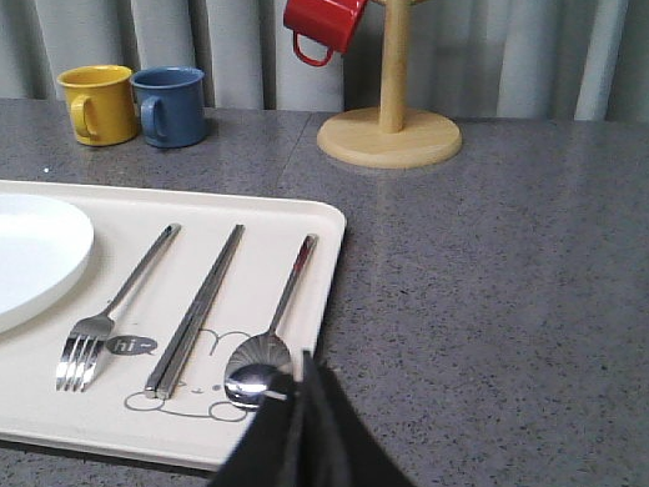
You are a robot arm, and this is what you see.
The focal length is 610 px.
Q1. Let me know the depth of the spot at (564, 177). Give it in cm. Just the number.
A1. 56.9

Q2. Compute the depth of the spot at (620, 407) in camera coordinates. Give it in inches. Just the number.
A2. 12.9

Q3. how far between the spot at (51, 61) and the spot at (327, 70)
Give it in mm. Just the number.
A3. 345

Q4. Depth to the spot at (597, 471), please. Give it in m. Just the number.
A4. 0.293

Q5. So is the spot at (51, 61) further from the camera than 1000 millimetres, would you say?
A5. No

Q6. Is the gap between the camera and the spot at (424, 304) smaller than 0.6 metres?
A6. Yes

